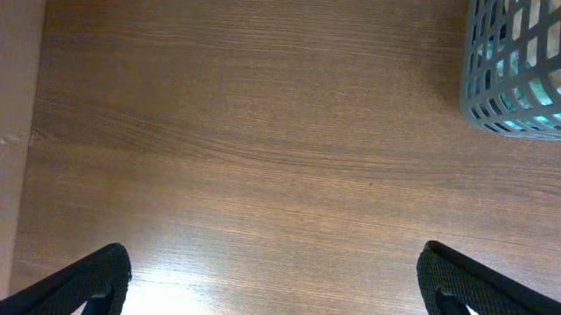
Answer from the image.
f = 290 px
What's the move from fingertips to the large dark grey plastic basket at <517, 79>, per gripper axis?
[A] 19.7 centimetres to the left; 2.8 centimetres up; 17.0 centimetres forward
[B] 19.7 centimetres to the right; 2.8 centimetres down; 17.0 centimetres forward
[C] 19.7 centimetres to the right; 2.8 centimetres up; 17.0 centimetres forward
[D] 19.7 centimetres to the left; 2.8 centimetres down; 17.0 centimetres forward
C
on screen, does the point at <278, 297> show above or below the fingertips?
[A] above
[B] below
B
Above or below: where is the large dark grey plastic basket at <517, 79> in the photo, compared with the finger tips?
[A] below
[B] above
B
